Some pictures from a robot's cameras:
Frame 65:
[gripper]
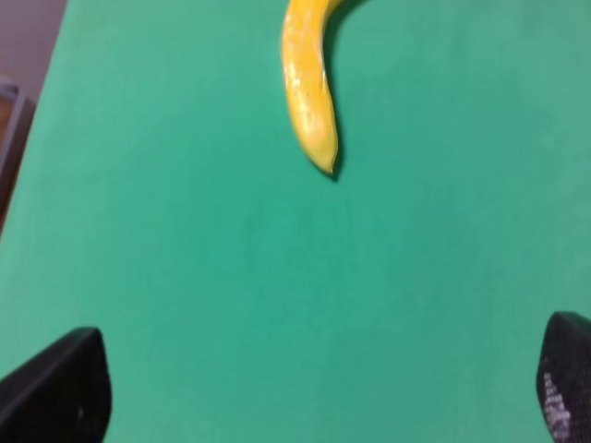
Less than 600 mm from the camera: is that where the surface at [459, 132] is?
Yes.
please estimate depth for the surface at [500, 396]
321 mm.
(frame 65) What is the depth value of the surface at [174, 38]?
420 mm.
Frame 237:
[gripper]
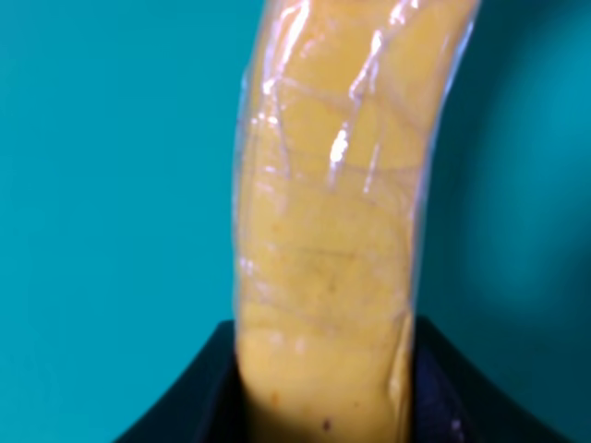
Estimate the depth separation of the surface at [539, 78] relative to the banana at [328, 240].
47 mm.
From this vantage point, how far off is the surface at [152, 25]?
148 mm.
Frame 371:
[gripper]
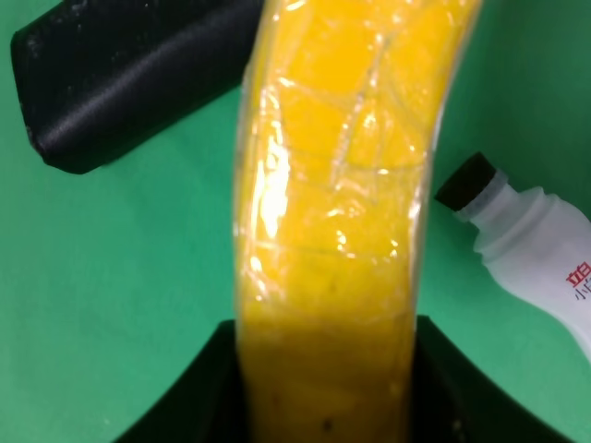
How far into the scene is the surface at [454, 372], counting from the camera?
89 mm.
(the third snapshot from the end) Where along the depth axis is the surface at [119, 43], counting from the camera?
423 mm.
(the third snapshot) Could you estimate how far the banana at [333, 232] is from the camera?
93 mm.
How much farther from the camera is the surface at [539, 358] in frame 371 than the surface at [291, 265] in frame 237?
116 mm.
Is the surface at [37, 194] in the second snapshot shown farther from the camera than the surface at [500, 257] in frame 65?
No.
